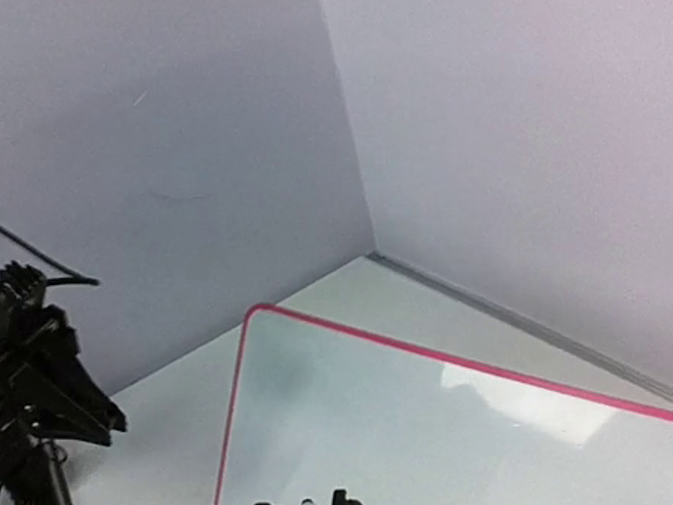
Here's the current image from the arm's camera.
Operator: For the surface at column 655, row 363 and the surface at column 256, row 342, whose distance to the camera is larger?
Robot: the surface at column 655, row 363
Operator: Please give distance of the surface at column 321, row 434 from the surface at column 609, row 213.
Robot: 44.3 cm
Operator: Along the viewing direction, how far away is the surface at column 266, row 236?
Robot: 98.8 cm
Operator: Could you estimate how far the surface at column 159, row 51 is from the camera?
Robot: 76.3 cm
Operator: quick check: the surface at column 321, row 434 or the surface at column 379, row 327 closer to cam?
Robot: the surface at column 321, row 434
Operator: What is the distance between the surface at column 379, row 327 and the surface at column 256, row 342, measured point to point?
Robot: 40.7 cm
